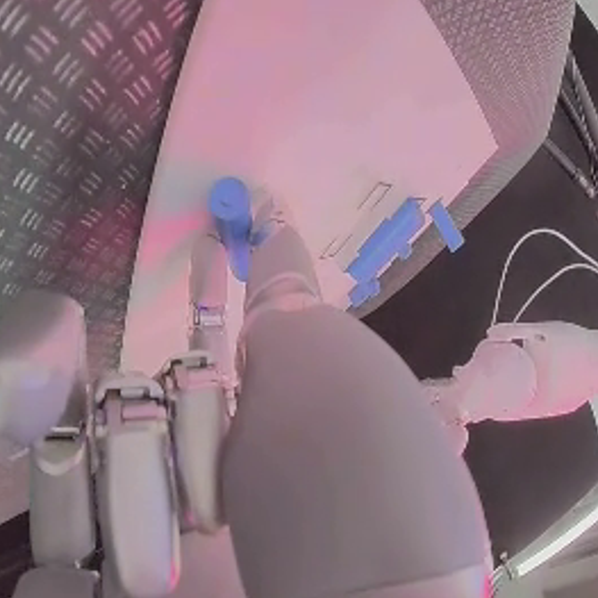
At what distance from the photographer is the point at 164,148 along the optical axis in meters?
0.087

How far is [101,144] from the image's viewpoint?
73 millimetres

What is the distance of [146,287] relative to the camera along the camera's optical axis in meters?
0.130

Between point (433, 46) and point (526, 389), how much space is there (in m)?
0.375

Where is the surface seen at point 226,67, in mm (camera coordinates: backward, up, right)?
(-78, 54, -19)

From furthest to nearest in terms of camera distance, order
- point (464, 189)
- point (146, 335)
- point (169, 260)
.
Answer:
1. point (464, 189)
2. point (146, 335)
3. point (169, 260)

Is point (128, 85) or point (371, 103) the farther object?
point (371, 103)

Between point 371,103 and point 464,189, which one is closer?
point 371,103

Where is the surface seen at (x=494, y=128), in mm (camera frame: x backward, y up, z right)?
(-267, 141, 201)

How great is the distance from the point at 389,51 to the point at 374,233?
0.105 meters

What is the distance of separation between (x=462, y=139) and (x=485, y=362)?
0.256 m

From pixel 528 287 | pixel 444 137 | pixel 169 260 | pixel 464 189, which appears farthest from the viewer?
pixel 528 287

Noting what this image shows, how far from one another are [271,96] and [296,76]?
10 millimetres

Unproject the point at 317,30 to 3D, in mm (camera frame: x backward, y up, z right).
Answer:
(-85, 68, 8)

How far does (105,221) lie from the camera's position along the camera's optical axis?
9.3 centimetres

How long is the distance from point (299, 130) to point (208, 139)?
3.9 cm

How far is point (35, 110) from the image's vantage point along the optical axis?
52 millimetres

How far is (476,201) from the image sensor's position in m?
0.541

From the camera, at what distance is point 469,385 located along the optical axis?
0.389m

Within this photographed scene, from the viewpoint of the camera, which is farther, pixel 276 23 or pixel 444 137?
pixel 444 137

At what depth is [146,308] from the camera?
141 millimetres

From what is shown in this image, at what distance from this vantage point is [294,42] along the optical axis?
8.4 cm

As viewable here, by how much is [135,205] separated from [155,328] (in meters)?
0.077
